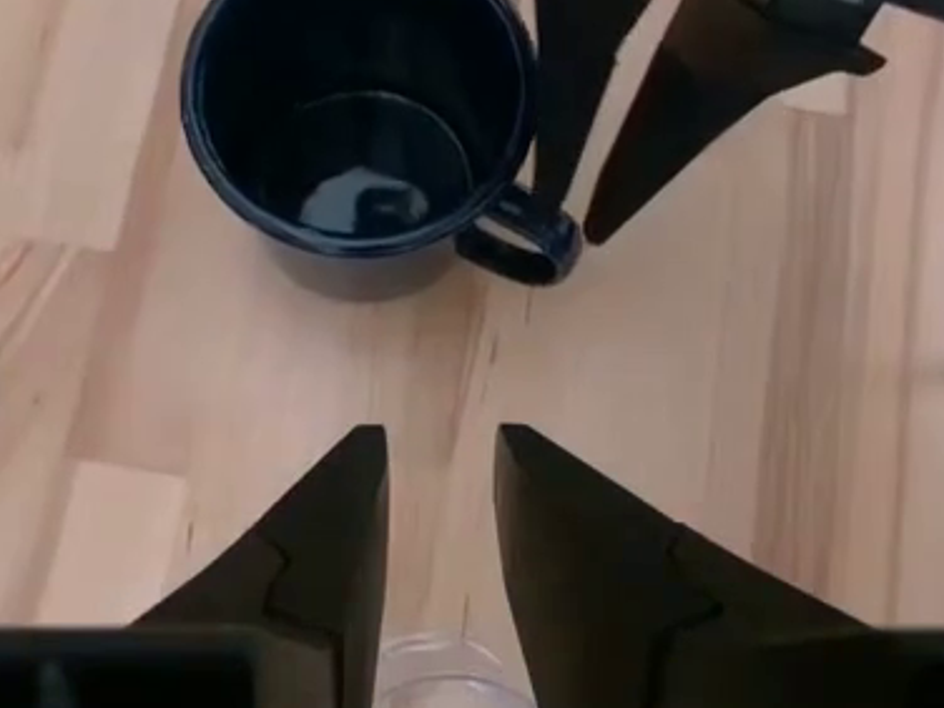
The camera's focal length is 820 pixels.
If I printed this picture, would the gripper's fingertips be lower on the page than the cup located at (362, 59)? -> yes
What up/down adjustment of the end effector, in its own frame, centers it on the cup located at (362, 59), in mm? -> 42 millimetres up
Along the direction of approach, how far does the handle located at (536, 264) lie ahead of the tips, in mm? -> 132 millimetres
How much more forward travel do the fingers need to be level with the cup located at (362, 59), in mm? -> 166 millimetres
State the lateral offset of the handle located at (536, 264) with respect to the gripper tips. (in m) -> 0.035 metres to the right
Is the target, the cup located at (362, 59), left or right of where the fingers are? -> left
